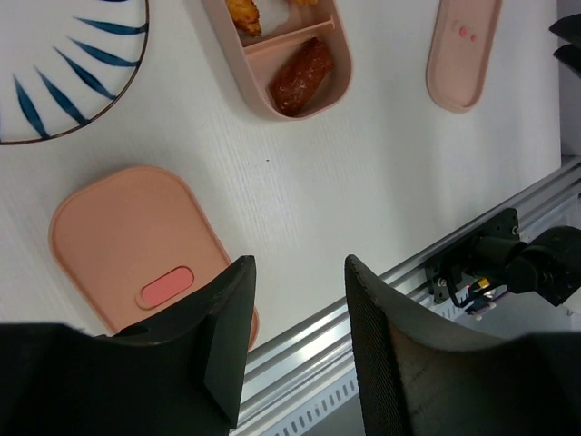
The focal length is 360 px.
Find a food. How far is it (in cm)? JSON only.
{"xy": [295, 84], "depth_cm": 32.7}
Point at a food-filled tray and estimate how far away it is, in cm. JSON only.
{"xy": [285, 49], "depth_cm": 33.1}
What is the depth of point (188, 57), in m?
0.299
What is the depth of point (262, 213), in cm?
35.6
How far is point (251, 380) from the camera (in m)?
0.382
